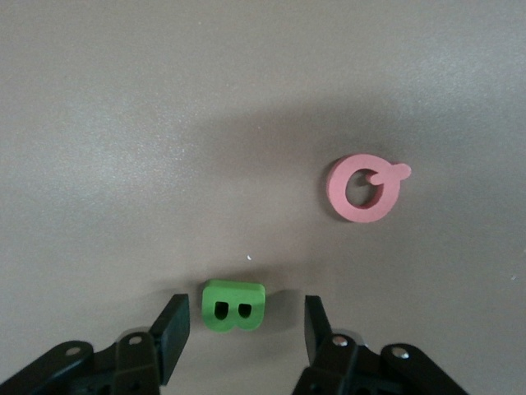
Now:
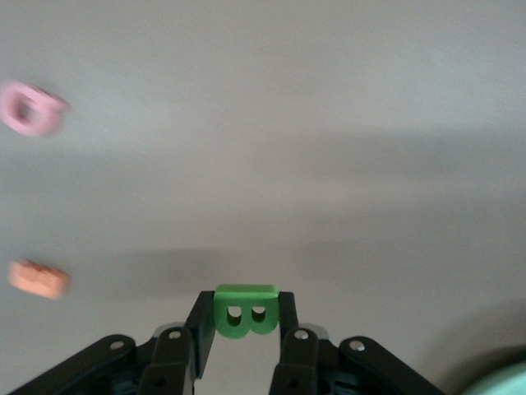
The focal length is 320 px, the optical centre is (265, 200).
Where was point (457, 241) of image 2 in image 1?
out of view
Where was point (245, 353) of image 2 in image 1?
out of view
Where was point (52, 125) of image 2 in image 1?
[393, 205]
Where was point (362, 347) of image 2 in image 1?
on the gripper
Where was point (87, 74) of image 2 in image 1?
[445, 125]
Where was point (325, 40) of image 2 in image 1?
out of view
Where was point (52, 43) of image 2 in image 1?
[396, 91]
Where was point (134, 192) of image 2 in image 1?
[510, 276]
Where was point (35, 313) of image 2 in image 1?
out of view
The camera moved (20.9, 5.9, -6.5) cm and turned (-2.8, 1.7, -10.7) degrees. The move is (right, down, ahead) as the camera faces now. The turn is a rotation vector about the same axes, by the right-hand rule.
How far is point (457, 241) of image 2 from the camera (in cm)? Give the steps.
In image 1: out of view, so can't triangulate
Depth ≈ 24.1 cm
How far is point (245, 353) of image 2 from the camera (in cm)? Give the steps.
In image 1: out of view, so can't triangulate
Depth ≈ 26.2 cm
